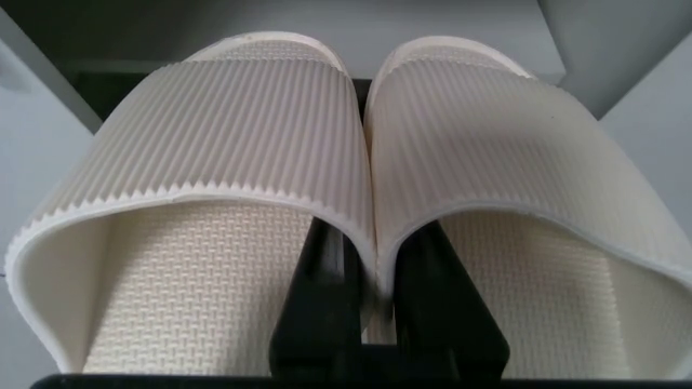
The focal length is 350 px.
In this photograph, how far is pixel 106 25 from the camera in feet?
0.988
